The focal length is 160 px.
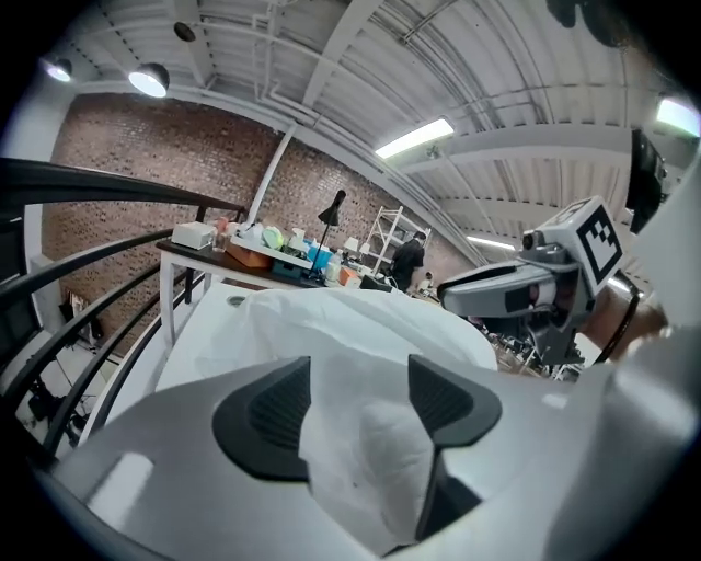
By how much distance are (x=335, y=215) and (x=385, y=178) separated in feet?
9.196

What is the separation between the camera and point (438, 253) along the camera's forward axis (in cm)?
446.8

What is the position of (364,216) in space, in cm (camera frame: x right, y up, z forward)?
(17.5, 119.3, 318.0)

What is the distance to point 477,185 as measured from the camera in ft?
8.063

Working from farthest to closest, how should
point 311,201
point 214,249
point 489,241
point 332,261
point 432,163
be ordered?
point 489,241
point 311,201
point 432,163
point 332,261
point 214,249

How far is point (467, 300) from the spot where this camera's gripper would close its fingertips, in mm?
100

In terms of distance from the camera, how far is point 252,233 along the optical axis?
0.628m

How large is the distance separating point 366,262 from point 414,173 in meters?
2.136

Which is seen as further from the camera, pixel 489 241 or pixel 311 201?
pixel 489 241

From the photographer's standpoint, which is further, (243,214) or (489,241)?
(489,241)

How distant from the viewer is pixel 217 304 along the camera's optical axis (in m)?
0.325

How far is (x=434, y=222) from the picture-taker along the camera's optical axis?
3.998m

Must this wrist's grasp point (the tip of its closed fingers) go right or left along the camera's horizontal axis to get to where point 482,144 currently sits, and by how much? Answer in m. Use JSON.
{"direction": "right", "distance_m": 1.485}

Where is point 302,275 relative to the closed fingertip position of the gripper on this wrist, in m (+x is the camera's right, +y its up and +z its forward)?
(-0.287, 0.058, 0.750)

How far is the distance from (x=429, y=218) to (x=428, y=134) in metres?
2.843

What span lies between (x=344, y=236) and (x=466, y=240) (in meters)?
3.702

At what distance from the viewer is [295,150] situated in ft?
7.447

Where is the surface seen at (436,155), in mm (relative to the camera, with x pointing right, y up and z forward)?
(994, 1493, 1652)

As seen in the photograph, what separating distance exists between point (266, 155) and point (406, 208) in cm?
299.2

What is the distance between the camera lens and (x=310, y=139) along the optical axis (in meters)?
2.272

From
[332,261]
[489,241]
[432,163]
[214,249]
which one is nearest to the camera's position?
[214,249]

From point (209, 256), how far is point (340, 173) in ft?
9.222

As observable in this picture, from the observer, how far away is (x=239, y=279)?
0.644m

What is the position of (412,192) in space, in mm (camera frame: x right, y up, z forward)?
(1209, 1789, 3208)

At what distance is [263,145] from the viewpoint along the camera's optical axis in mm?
2030

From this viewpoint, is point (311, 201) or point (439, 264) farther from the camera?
point (439, 264)
